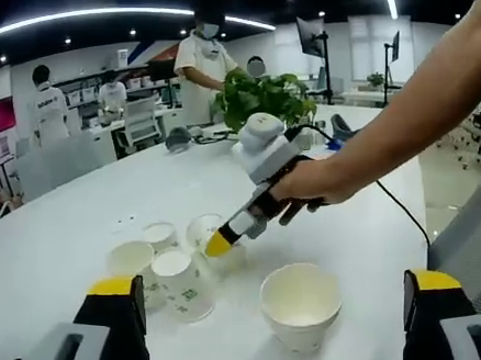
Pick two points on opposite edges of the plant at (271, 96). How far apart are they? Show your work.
Physical size ~ 33.1 cm
Opposite edges: (215, 102), (305, 93)
Apparent size = sqrt((305 - 215)**2 + (102 - 93)**2) = 90 px
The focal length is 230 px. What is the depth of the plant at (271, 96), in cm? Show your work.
Depth = focal length * physical size / apparent size = 230 * 33.1 / 90 = 84.6 cm
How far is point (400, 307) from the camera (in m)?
0.230
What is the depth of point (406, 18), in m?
4.076
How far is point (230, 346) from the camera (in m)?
0.211
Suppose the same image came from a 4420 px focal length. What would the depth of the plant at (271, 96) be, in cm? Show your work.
Depth = focal length * physical size / apparent size = 4420 * 33.1 / 90 = 1625.6 cm
